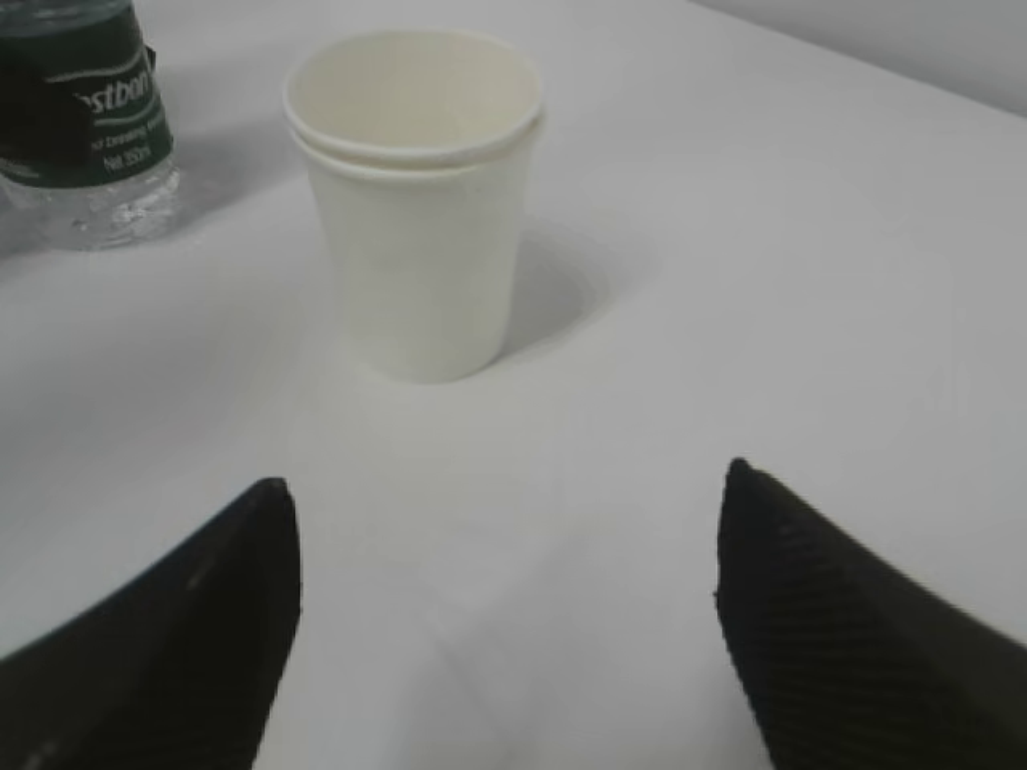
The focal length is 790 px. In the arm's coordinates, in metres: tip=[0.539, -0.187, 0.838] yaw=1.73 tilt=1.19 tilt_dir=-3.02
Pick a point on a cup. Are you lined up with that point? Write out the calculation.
Cup: at (413, 207)
Spot straight below the gripper: (471, 712)
Gap right in the image ≈ -0.020 m
Gap up in the image ≈ 0.100 m
Image right, in the arm's axes = (cos(yaw), sin(yaw)) = (cos(1.73), sin(1.73)) = (-0.159, 0.987)
Image up, in the arm's axes = (-sin(yaw), cos(yaw)) = (-0.987, -0.159)
Move = gap right · image right + gap up · image up = -0.020 · (-0.159, 0.987) + 0.100 · (-0.987, -0.159) = (-0.096, -0.036) m
Goal = tip + move = (0.539, -0.187) + (-0.096, -0.036) = (0.443, -0.223) m
Distance to move = √((-0.096)² + (-0.036)²) = 0.103 m
Lined up (within 0.02 m)? 0.103 ≥ 0.02, so no
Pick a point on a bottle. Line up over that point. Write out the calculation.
Bottle: at (89, 114)
Spot straight below the gripper: (471, 712)
Gap right in the image ≈ -0.133 m
Gap up in the image ≈ 0.180 m
Image right, in the arm's axes = (cos(yaw), sin(yaw)) = (cos(1.73), sin(1.73)) = (-0.159, 0.987)
Image up, in the arm's axes = (-sin(yaw), cos(yaw)) = (-0.987, -0.159)
Move = gap right · image right + gap up · image up = -0.133 · (-0.159, 0.987) + 0.180 · (-0.987, -0.159) = (-0.157, -0.160) m
Goal = tip + move = (0.539, -0.187) + (-0.157, -0.160) = (0.382, -0.347) m
Distance to move = √((-0.157)² + (-0.160)²) = 0.224 m
Lined up to begin with (within 0.02 m)? 0.224 ≥ 0.02, so no
